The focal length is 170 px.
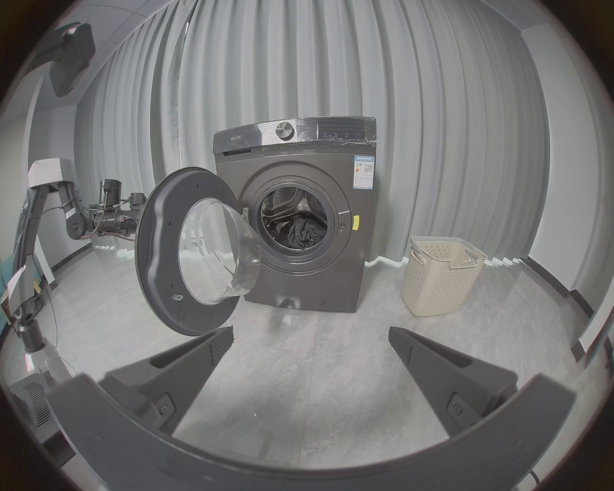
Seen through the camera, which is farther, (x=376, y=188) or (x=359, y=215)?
(x=376, y=188)

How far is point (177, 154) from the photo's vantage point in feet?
3.288

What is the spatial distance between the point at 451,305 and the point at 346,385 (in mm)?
672

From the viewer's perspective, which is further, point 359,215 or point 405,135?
point 405,135

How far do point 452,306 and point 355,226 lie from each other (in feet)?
2.361

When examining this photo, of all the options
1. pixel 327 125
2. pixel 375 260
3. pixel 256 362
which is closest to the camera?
pixel 327 125

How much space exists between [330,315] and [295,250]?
378mm

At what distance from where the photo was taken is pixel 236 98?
33.70 inches

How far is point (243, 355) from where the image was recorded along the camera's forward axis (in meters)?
0.595

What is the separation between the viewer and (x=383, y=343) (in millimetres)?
628

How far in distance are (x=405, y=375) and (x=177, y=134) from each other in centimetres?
200.4

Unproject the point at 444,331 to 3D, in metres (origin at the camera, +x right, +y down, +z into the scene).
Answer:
(0.680, 0.425, 0.616)

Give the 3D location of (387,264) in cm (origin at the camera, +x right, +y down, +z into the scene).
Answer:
(62.2, 14.2, 121.2)

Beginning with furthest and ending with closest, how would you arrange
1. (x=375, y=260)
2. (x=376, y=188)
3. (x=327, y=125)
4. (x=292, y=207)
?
(x=375, y=260), (x=376, y=188), (x=292, y=207), (x=327, y=125)

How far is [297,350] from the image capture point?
62.9 centimetres

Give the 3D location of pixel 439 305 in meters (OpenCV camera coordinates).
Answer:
(0.667, 0.301, 0.674)

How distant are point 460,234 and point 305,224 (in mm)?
1267

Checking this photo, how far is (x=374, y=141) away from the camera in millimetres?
450

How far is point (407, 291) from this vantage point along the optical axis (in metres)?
0.805

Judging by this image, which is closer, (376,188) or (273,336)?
(273,336)

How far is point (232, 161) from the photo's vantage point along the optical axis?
21.65 inches

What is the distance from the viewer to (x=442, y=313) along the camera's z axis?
2.296 ft

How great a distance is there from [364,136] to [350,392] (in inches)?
33.83
